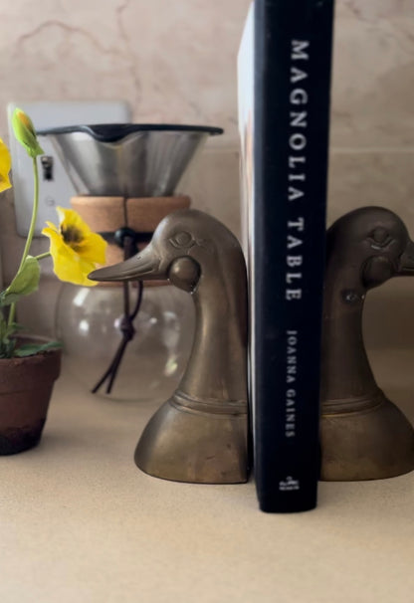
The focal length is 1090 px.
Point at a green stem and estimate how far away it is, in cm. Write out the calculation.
Position in the image: (31, 231)
Endpoints: (9, 324), (35, 157)
Apparent span = sqrt((35 - 9)**2 + (324 - 157)**2) = 169 px
Actual span ~ 10.3 cm
Distance = focal length * actual span / apparent span = 1090 * 10.3 / 169 = 66.4 cm
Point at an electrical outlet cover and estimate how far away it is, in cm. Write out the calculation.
Position in the image: (60, 176)
Endpoints: (17, 231), (83, 100)
Apparent span = sqrt((83 - 17)**2 + (231 - 100)**2) = 147 px
Actual span ~ 11.2 cm
Distance = focal length * actual span / apparent span = 1090 * 11.2 / 147 = 83.0 cm
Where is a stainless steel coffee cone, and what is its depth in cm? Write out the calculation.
Position in the image: (127, 157)
Endpoints: (60, 157), (221, 131)
Apparent span = sqrt((221 - 60)**2 + (157 - 131)**2) = 163 px
Actual span ~ 10.9 cm
Distance = focal length * actual span / apparent span = 1090 * 10.9 / 163 = 72.9 cm
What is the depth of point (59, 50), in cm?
83.0
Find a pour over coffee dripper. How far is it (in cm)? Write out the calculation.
Position in the image: (129, 212)
Endpoints: (127, 124), (127, 397)
Apparent span = 397 - 124 = 273 px
Actual span ~ 18.6 cm
Distance = focal length * actual span / apparent span = 1090 * 18.6 / 273 = 74.3 cm
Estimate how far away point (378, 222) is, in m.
0.618
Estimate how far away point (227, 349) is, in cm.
62.3
